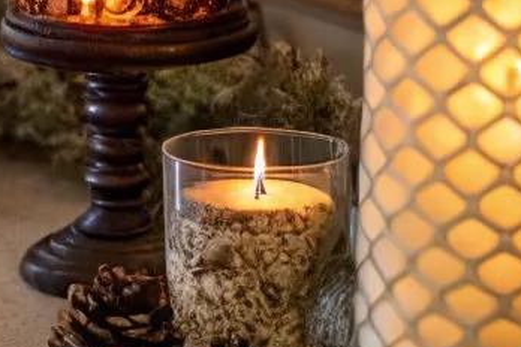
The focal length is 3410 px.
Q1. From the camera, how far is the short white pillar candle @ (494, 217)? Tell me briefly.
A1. Roughly 1076 mm.

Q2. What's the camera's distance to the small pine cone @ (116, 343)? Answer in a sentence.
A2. I'd estimate 1180 mm.

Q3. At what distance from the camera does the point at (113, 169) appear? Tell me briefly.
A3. 1290 mm from the camera.

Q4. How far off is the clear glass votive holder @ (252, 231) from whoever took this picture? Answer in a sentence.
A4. The camera is 1166 mm from the clear glass votive holder @ (252, 231).

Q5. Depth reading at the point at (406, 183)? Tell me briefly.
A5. 1088 mm, roughly.

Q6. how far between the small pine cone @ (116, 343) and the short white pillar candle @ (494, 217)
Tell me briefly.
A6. 164 mm

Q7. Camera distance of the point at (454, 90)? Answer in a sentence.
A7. It's about 1075 mm away.

